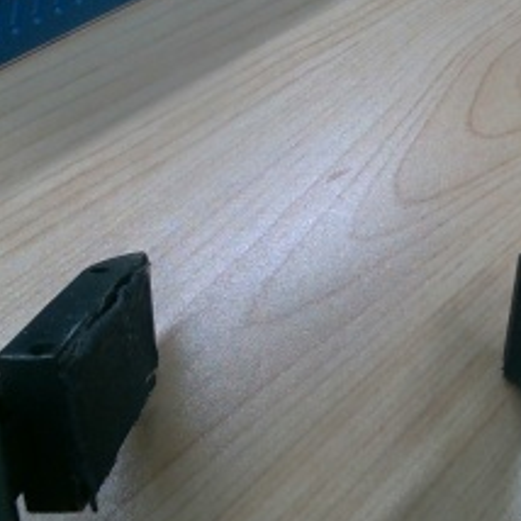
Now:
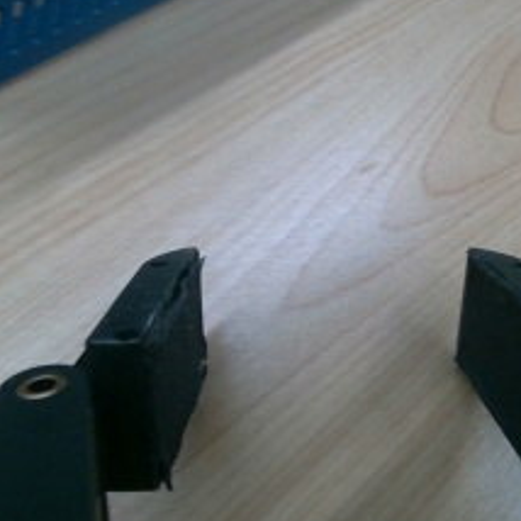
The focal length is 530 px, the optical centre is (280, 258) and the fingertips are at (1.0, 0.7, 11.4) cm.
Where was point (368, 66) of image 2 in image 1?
[341, 69]
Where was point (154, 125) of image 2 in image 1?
[116, 130]
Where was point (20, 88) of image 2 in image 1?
out of view
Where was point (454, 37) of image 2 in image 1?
[431, 38]
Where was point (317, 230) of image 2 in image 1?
[283, 240]
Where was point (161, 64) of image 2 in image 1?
[126, 66]
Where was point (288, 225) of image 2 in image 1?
[253, 235]
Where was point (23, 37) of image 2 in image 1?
out of view
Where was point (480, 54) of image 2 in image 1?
[458, 56]
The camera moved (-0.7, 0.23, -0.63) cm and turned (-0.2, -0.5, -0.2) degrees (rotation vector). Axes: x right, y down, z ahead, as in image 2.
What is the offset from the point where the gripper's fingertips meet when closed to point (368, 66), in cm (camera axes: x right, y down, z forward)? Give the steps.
Same point in image 1: (341, 69)
Lens distortion: small
Corrected for the turn = (341, 69) rotated by (0.2, 0.5, 0.2) degrees = (346, 67)
Disparity in x = 346 - 368 = -22 px
Pixels from centre = 346 - 280 = 66 px
Depth = (focal length · move right - pixels from centre · move ahead) / disparity = (530 · (-0.7) - 66 · (-0.63)) / (-22) = (-371 - (-41.58)) / (-22) = -329.42 / (-22) = 15.0 cm
Right of the camera = (x - centre x) · depth / focal length = (368 - 280) · 15.0 / 530 = 2.5 cm
Down from the camera = (y - centre y) · depth / focal length = (66 - 258) · 15.0 / 530 = -5.4 cm
From the fingertips = (right, down, depth) - fingertips = (2.5, -5.4, 15.0) - (1.0, 0.7, 11.4) = (1.5, -6.1, 3.6) cm
If I closed now, would that point be between the fingertips? no
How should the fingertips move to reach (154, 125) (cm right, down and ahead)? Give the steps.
Same point in image 1: (116, 130)
Lens distortion: small
Corrected for the turn = (116, 130) rotated by (0.2, 0.5, 0.2) degrees = (121, 128)
Disparity in x = 121 - 154 = -33 px
Pixels from centre = 121 - 280 = -159 px
Depth = (focal length · move right - pixels from centre · move ahead) / disparity = (530 · (-0.7) - (-159) · (-0.63)) / (-33) = (-371 - 100.17) / (-33) = -471.17 / (-33) = 14.3 cm
Right of the camera = (x - centre x) · depth / focal length = (154 - 280) · 14.3 / 530 = -3.4 cm
Down from the camera = (y - centre y) · depth / focal length = (125 - 258) · 14.3 / 530 = -3.6 cm
From the fingertips = (right, down, depth) - fingertips = (-3.4, -3.6, 14.3) - (1.0, 0.7, 11.4) = (-4.4, -4.3, 2.9) cm
If I closed now, would that point be between the fingertips? no
